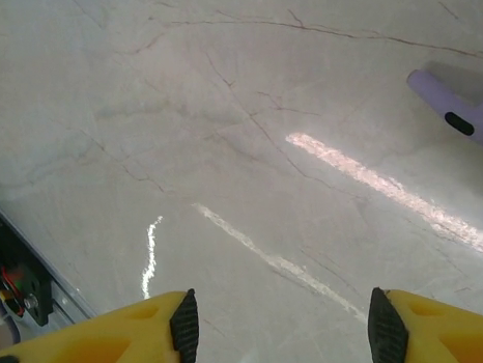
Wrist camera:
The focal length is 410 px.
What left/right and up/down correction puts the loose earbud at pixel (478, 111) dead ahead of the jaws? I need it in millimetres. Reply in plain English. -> Move the gripper 46 millimeters to the right and 40 millimeters up.
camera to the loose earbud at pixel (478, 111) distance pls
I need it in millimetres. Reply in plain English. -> That's 96 millimeters.
